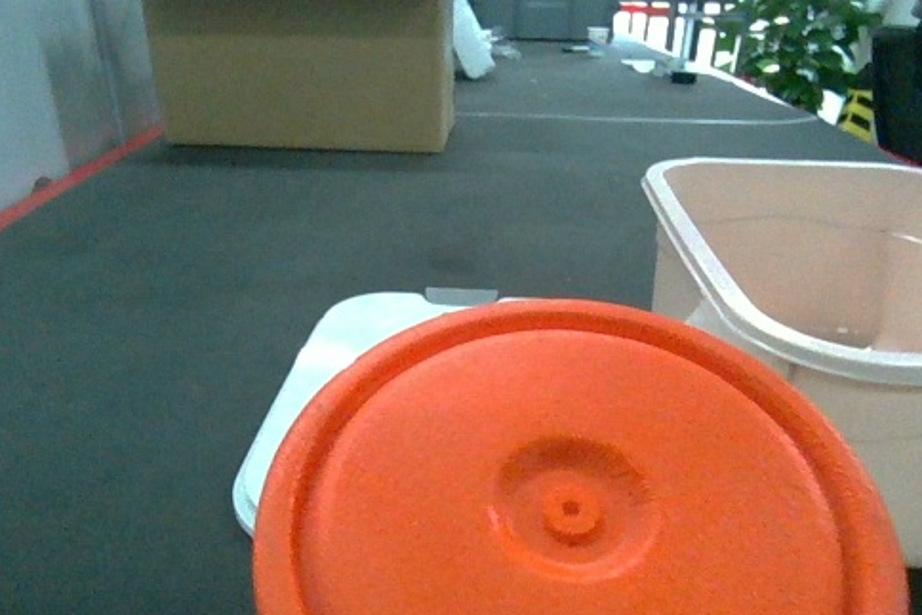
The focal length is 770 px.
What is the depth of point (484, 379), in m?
0.067
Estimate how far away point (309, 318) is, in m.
0.698
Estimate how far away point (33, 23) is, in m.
1.043
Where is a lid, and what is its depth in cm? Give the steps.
Location: (583, 595)
Opposite edges: (254, 571), (903, 579)
Span in pixels = √((903 − 254)² + (579 − 571)²) = 649 px
Real span ≈ 5.3 cm
Distance = focal length × real span / span in pixels = 770 × 5.3 / 649 = 6.3 cm
